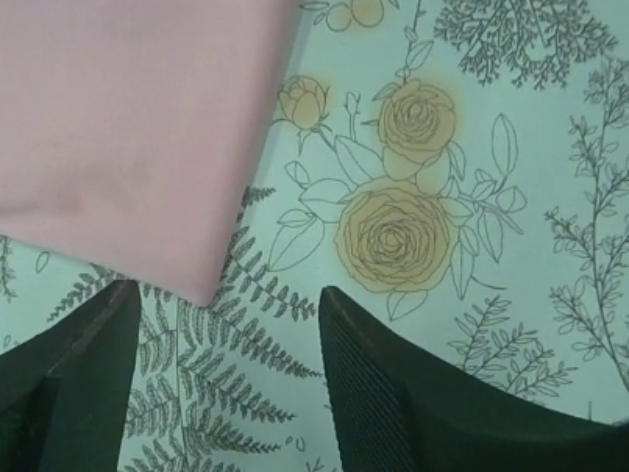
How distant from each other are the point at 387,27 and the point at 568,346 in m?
0.12

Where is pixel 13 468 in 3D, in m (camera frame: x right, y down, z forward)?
(-0.033, 0.026, 0.064)

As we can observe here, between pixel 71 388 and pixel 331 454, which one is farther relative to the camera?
pixel 331 454

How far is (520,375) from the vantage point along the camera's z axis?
0.22m

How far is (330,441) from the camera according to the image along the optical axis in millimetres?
221

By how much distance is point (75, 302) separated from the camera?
0.720 ft

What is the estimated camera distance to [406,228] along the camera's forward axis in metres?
0.22

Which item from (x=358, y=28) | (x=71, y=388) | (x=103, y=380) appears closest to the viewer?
(x=71, y=388)

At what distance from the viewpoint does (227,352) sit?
0.22 metres

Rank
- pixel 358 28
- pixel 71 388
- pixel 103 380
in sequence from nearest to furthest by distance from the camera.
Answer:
pixel 71 388
pixel 103 380
pixel 358 28

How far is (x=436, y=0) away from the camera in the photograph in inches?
8.49

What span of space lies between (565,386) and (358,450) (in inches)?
5.53

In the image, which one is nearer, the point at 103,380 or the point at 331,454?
the point at 103,380

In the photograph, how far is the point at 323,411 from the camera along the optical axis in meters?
0.22

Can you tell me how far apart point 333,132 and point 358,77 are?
0.82 inches

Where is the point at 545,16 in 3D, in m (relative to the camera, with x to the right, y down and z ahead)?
(0.077, -0.074, 0.216)

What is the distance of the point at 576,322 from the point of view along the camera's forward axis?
0.22 metres

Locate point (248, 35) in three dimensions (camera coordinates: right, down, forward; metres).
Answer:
(-0.024, -0.071, 0.216)

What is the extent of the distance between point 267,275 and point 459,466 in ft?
0.53

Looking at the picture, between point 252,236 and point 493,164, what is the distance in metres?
0.09

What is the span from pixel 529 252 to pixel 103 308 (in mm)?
153

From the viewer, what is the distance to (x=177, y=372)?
0.723 feet

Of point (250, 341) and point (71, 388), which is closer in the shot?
point (71, 388)
